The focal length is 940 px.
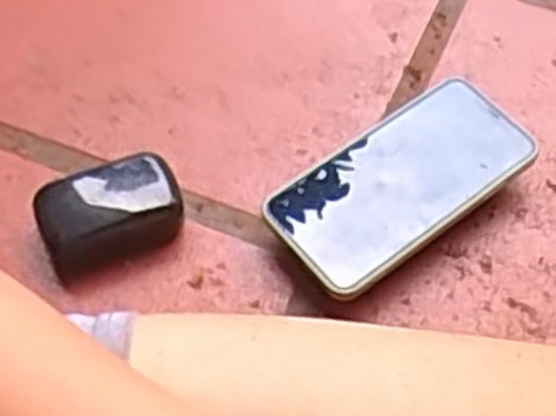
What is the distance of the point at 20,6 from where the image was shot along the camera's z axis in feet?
2.129

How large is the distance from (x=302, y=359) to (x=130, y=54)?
33.1cm

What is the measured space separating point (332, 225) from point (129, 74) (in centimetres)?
17.8

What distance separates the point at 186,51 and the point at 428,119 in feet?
0.547

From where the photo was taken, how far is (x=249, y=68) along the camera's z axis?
60.8 cm

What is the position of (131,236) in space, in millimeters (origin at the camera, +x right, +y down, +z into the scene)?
(-78, 15, 529)

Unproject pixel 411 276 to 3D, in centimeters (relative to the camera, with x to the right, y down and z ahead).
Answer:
(7.6, 3.9, 52.4)

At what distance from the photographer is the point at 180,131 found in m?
0.588

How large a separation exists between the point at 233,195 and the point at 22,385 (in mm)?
270

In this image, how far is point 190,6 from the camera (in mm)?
644

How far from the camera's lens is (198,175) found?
571 millimetres

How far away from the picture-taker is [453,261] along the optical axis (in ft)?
1.751

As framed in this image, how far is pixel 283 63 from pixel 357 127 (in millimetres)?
67

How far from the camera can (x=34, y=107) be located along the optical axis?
60.0 cm

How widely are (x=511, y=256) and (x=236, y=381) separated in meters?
0.249

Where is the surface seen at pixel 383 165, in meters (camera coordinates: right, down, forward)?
(0.062, -0.025, 0.546)

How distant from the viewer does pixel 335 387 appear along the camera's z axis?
33.3 centimetres

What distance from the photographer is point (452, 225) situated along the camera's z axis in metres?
0.531
